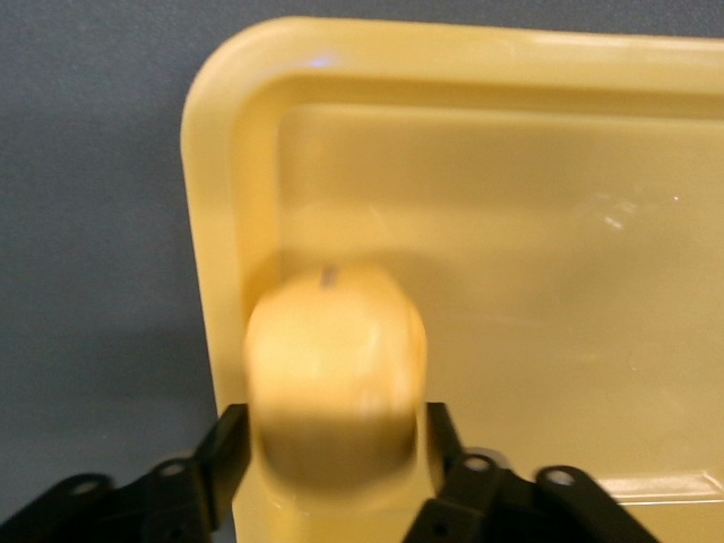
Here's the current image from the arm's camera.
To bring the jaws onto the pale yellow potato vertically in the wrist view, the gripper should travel 0.041m up.
